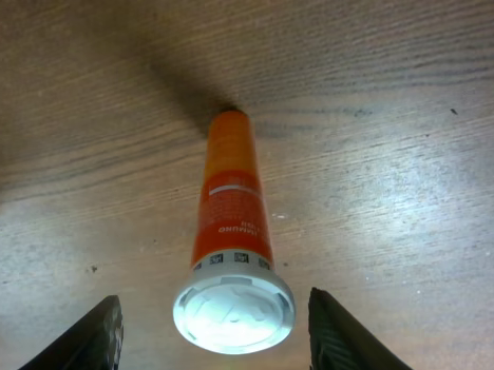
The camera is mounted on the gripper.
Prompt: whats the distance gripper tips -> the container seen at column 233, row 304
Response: about 10 millimeters

